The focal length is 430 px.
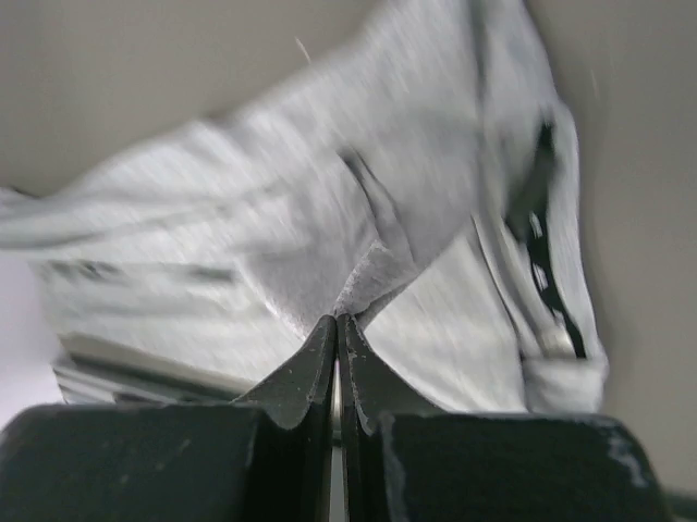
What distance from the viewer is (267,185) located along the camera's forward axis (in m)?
0.337

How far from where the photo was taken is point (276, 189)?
33.5 cm

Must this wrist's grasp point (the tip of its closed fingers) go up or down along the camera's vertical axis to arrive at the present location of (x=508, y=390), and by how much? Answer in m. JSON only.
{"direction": "down", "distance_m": 0.063}

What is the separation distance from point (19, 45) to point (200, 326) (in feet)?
1.212

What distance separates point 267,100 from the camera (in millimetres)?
312

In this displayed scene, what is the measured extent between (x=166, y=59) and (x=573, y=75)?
311 mm

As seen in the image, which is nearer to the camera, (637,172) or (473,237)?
(637,172)

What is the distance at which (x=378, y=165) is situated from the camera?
0.923 ft

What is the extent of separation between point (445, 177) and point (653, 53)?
11.4cm

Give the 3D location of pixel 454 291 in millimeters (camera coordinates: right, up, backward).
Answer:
(70, -18, -280)

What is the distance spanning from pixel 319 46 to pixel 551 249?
19.4 centimetres

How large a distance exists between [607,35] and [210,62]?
10.59 inches

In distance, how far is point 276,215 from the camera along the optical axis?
1.131 feet

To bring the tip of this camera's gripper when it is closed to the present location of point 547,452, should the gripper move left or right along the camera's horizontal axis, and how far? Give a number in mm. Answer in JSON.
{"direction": "right", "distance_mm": 19}

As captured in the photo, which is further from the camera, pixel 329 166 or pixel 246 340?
pixel 246 340

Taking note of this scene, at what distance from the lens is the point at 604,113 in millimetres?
213

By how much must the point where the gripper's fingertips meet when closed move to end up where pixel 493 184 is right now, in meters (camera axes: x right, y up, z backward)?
(0.089, 0.067, -0.099)

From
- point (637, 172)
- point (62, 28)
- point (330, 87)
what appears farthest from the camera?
point (62, 28)

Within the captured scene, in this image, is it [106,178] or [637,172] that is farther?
[106,178]

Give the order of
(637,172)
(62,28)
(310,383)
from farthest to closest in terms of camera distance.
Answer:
(62,28) > (637,172) > (310,383)

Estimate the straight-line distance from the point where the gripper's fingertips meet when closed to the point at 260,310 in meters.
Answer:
0.245

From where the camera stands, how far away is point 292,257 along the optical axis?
1.138 feet

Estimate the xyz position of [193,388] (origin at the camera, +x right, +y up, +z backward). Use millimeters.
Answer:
(-187, -150, -513)

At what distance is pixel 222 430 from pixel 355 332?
9.1 cm

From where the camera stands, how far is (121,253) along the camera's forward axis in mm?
484

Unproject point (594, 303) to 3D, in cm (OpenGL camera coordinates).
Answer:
(14.3, -2.3, -24.6)

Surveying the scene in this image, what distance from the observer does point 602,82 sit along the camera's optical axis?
21.0cm
